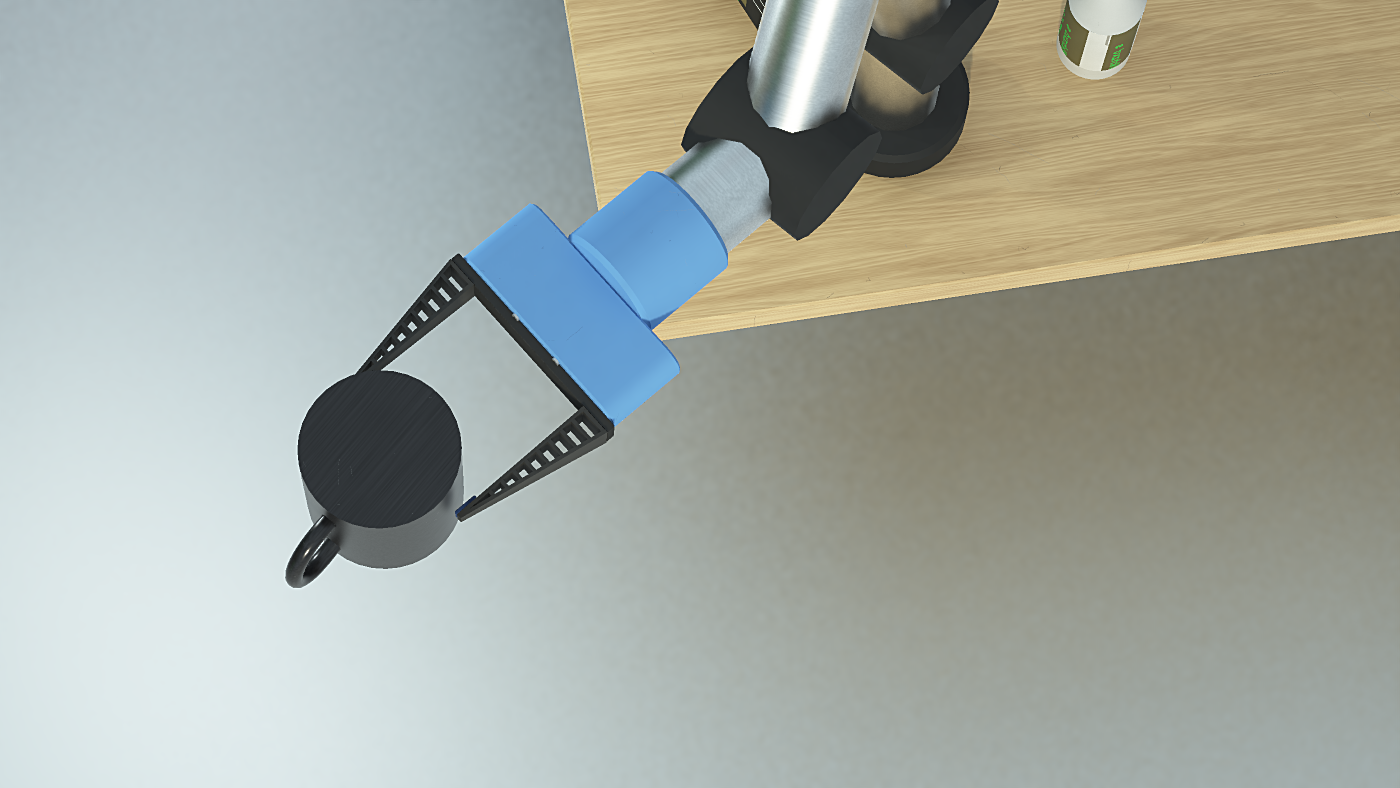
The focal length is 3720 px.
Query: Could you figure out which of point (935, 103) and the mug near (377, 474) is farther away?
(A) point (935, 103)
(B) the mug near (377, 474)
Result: A
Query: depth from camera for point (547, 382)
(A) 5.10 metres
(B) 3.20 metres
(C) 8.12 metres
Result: B
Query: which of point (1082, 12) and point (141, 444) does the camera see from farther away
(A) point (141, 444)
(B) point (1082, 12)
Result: A
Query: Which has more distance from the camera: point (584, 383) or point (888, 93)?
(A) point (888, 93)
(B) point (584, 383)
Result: A
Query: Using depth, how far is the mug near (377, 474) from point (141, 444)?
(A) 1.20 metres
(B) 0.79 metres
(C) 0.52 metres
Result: A
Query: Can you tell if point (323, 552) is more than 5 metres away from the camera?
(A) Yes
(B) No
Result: B
